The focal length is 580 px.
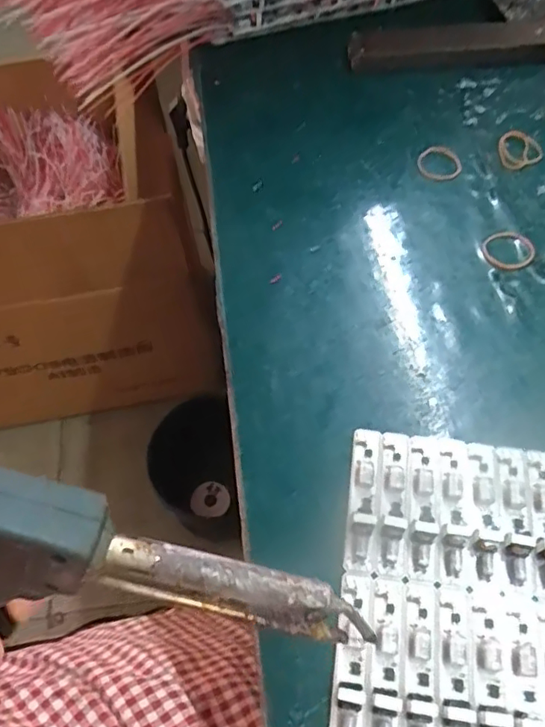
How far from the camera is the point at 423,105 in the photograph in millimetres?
443

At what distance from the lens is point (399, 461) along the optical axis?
30.4cm

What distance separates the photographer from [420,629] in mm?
261

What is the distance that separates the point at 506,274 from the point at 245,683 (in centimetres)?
31.0

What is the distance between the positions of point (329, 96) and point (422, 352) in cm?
25.5

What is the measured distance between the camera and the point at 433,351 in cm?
33.6

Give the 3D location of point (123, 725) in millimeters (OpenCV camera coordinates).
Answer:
(-87, 211, 337)

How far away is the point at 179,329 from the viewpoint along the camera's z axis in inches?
36.37

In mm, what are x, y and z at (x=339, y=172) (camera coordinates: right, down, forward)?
(48, -136, 413)

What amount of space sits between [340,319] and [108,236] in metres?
0.47

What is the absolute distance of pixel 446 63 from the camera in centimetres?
45.3

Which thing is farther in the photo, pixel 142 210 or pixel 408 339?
pixel 142 210

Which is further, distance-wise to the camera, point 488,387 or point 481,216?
point 481,216

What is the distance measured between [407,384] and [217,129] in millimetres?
273

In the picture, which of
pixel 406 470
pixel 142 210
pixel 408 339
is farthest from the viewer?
pixel 142 210

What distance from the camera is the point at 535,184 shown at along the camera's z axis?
0.40m

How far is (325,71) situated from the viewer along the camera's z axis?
48.4 cm

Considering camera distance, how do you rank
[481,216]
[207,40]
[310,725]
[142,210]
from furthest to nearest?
[142,210], [207,40], [481,216], [310,725]

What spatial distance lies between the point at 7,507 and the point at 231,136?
35.8 centimetres

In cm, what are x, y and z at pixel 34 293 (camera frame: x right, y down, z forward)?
(-32.8, -9.6, 79.8)

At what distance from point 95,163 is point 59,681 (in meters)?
0.71

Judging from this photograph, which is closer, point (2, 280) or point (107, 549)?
point (107, 549)

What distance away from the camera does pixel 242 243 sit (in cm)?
38.8
